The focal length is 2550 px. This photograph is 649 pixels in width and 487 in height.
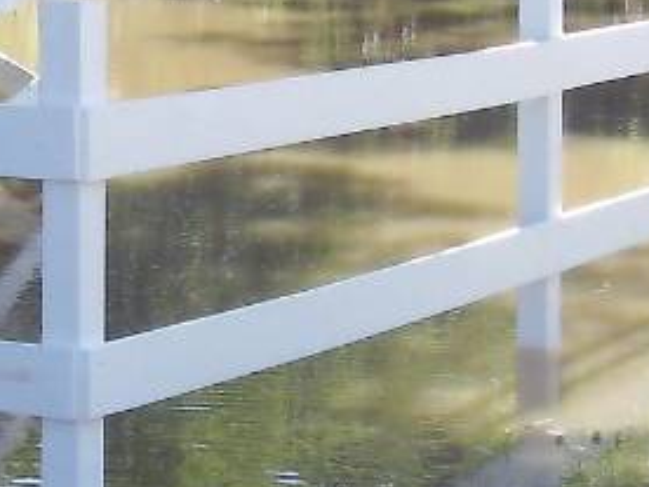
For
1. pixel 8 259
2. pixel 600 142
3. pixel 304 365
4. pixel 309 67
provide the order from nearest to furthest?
pixel 304 365 → pixel 8 259 → pixel 600 142 → pixel 309 67

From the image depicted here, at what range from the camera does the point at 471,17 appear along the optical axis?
18816 millimetres

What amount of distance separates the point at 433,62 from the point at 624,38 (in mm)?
1416

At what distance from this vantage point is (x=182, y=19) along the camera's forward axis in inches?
736

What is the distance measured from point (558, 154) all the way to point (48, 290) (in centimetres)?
292

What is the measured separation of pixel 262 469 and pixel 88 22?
181cm

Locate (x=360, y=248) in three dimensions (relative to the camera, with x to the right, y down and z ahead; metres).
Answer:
(0.15, 0.02, 10.69)

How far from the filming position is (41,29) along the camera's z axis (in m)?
6.38

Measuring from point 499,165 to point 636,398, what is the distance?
14.4ft

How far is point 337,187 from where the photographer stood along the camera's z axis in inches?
482

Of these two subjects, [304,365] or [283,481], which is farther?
[304,365]

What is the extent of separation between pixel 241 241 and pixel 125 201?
1.20 m

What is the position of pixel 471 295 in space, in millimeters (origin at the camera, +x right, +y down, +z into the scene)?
(477, 168, 8257)

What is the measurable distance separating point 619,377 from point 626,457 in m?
0.96

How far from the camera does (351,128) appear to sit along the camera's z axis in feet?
24.3

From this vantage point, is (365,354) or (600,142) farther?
(600,142)

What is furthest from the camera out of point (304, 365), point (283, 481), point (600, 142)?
point (600, 142)

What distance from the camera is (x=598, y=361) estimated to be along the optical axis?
888 cm

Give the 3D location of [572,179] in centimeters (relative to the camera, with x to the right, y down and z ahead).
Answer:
(119, -31, 1225)

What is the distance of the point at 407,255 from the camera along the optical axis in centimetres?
1056

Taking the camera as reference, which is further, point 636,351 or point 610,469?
point 636,351

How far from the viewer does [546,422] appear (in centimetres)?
814

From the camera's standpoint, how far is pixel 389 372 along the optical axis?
878cm
